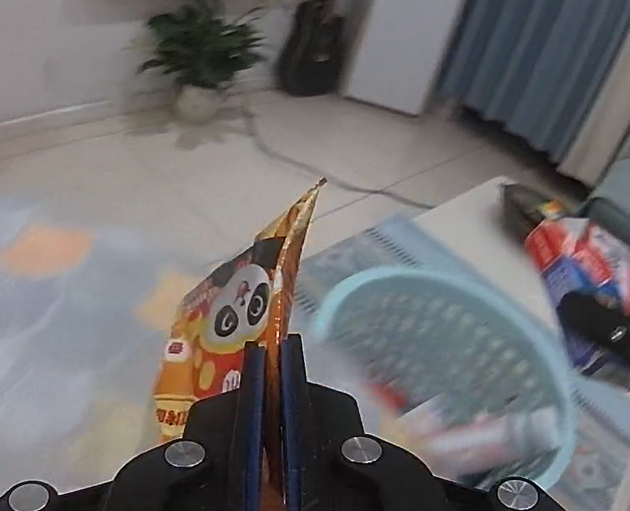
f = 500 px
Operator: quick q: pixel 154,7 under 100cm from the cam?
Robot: No
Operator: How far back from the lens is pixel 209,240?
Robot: Somewhere near 147.7cm.
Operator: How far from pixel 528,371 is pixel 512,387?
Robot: Somewhere around 2.6cm.
